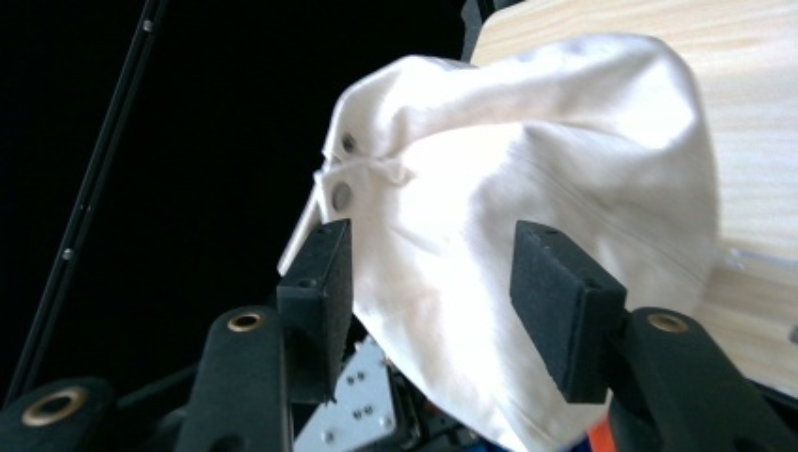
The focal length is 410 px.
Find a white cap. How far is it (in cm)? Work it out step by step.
Pixel: (526, 189)
Endpoints: (386, 352), (660, 41)
Apparent span = √((660 - 386)² + (352 - 41)²) = 414 px
Actual span ≈ 16.9 cm
Distance = focal length × actual span / apparent span = 410 × 16.9 / 414 = 16.7 cm
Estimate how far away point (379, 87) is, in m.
0.191
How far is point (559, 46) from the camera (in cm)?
16.5
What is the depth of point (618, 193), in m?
0.163
